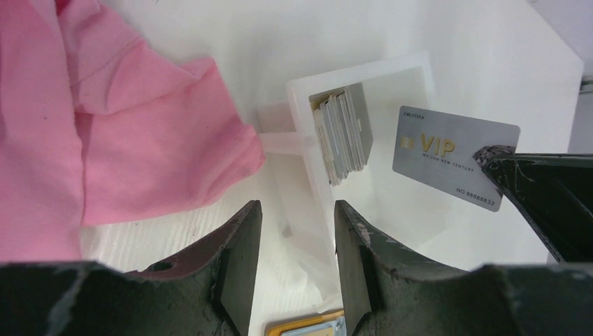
[request] Across the image, toward the pink cloth at column 129, row 143, which way does the grey VIP card need to go? Left or right?
A. right B. left
[reply] B
[request] Suppose the gripper extends 1 inch forward. Do the fingertips end up short of the point level with the grey VIP card?
A. Yes B. No
[reply] A
